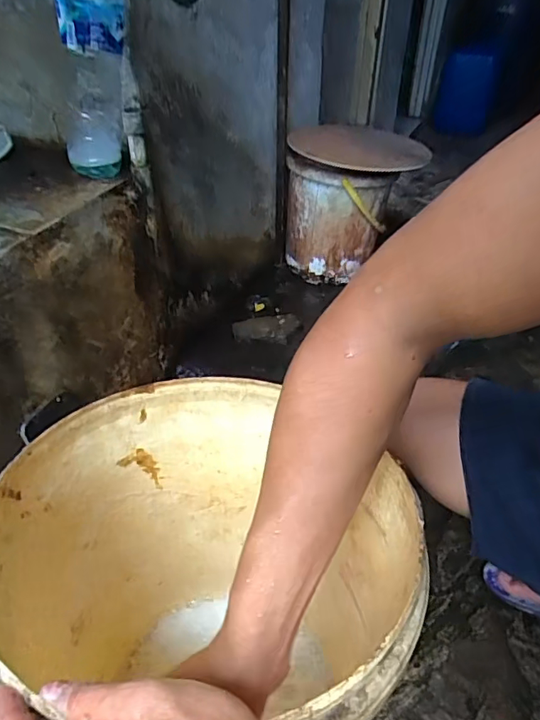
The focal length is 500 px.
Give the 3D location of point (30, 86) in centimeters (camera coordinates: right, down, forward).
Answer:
(-40.7, -45.4, 92.2)

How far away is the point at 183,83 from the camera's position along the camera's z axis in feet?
3.37

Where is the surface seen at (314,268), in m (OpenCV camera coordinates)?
(0.133, -0.262, 1.552)

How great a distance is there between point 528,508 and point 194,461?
1.114ft

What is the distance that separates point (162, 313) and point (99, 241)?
23.6 cm

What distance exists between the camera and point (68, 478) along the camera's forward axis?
424 millimetres

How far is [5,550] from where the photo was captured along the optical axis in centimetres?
34.5

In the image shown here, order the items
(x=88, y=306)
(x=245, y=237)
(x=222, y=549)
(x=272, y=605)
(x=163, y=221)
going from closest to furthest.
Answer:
(x=272, y=605), (x=222, y=549), (x=88, y=306), (x=163, y=221), (x=245, y=237)

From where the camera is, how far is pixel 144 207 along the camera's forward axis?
0.93 meters

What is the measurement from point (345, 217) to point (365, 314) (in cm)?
122.2

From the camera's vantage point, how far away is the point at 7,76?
2.985 ft

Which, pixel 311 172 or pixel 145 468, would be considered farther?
pixel 311 172

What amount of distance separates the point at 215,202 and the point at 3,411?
2.462ft

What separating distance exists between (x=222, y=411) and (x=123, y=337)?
504mm

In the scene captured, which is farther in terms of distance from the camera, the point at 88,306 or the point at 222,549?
the point at 88,306

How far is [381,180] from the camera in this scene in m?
1.41

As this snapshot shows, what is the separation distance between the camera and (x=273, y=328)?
1298 millimetres

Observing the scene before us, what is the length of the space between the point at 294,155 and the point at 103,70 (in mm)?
701

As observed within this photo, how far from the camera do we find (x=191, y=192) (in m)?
1.13

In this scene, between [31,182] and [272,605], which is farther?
[31,182]

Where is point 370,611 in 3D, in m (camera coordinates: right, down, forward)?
(0.091, 0.228, 0.424)

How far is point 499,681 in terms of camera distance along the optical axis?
56.8cm

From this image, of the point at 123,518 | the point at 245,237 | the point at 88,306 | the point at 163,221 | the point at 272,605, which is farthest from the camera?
the point at 245,237
